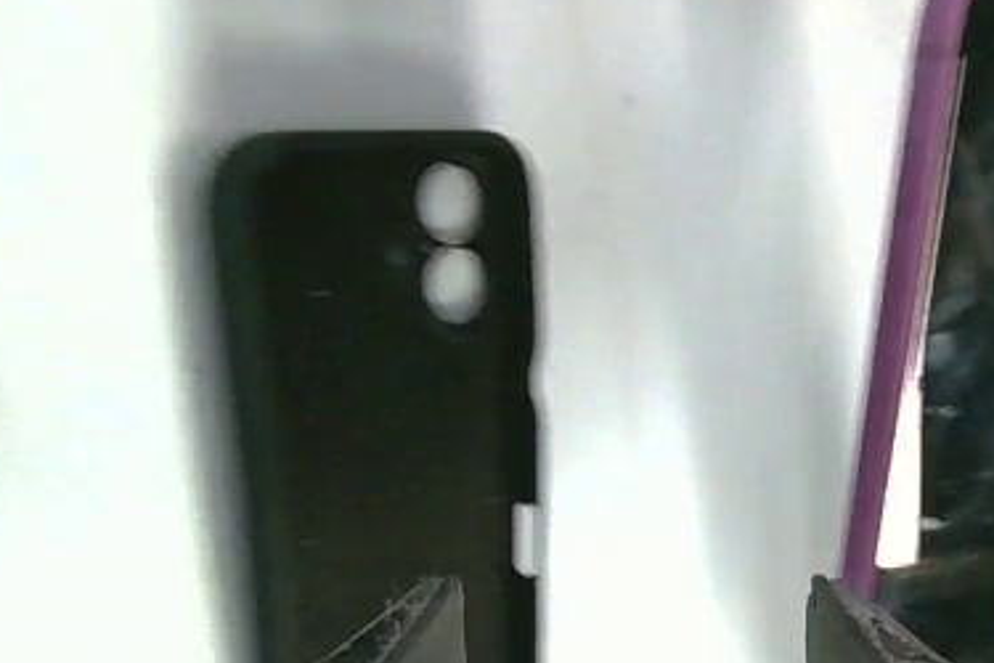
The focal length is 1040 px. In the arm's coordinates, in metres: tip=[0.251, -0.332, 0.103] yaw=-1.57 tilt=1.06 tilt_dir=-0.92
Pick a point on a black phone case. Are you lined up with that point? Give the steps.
Black phone case: pixel (383, 417)
Where the gripper would land if lowered straight down: (265, 486)
Gap right in the picture: about 0.029 m
Gap up in the picture: about 0.006 m
Picture right, in the arm's axes = (cos(yaw), sin(yaw)) = (cos(-1.57), sin(-1.57)) = (0.001, -1.000)
Picture up, in the arm's axes = (-sin(yaw), cos(yaw)) = (1.000, 0.001)
Move = gap right * picture right + gap up * picture up = 0.029 * (0.001, -1.000) + 0.006 * (1.000, 0.001) = (0.006, -0.029) m
New position = tip + move = (0.251, -0.332) + (0.006, -0.029) = (0.257, -0.361) m
Length of the move = sqrt(0.006^2 + (-0.029)^2) = 0.030 m
Lined up (within 0.02 m)? 0.030 >= 0.02, so no
